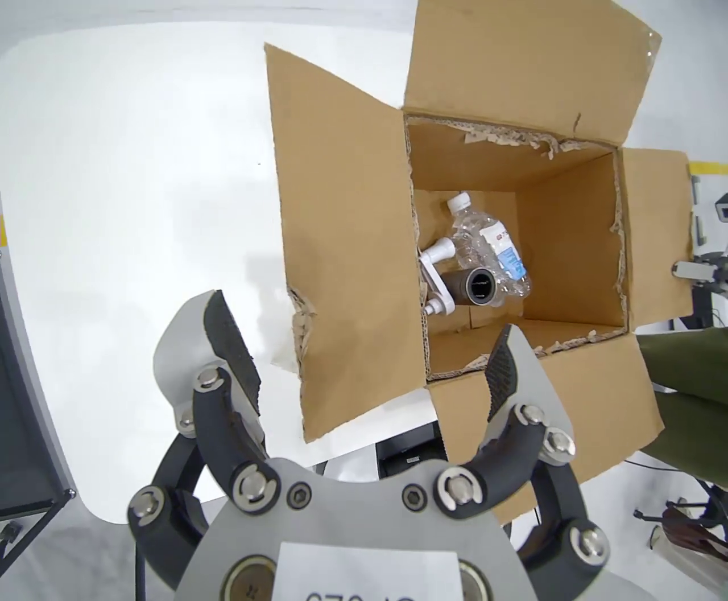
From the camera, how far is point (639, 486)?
1.56 metres

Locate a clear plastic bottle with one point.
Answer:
[488,251]

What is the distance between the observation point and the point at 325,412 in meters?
0.17

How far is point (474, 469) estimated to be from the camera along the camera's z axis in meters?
0.06

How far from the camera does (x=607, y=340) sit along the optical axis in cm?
31.0

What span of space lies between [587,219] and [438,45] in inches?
12.29

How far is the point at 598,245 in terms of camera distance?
343mm

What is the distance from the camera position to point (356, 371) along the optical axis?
7.18 inches

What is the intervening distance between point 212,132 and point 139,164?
0.303 feet

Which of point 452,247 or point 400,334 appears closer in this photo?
point 400,334

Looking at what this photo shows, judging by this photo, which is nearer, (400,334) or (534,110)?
(400,334)

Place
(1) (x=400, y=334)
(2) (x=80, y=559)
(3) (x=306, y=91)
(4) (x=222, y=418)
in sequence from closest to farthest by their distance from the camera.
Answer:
(4) (x=222, y=418) → (3) (x=306, y=91) → (1) (x=400, y=334) → (2) (x=80, y=559)

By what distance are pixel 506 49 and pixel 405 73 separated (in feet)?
0.79

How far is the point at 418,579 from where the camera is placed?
44 mm

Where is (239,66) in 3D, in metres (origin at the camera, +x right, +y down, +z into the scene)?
(-0.143, -0.302, 0.325)

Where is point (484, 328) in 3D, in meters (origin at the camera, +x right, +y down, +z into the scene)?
(0.204, 0.035, 0.421)

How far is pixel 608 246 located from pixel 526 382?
0.37 meters

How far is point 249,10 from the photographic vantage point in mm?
405

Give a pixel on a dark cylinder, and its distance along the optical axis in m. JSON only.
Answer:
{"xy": [474, 287], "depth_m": 0.380}
